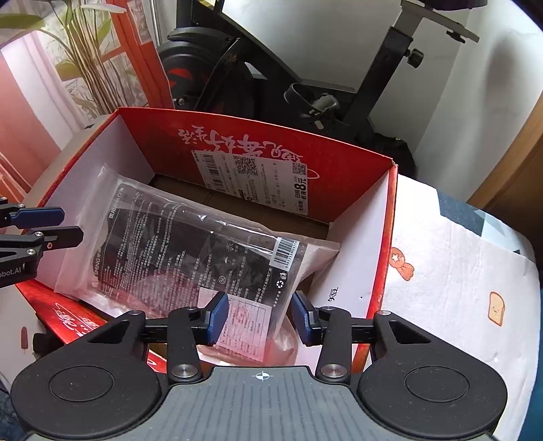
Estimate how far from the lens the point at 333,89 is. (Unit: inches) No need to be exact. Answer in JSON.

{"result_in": 24}

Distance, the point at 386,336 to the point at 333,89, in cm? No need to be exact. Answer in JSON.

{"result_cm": 73}

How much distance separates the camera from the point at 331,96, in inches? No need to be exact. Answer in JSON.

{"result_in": 20}

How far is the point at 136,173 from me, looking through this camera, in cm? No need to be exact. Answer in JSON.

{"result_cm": 30}

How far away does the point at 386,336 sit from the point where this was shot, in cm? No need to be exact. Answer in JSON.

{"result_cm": 7}

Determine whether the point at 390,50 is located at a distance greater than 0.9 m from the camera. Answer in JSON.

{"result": false}

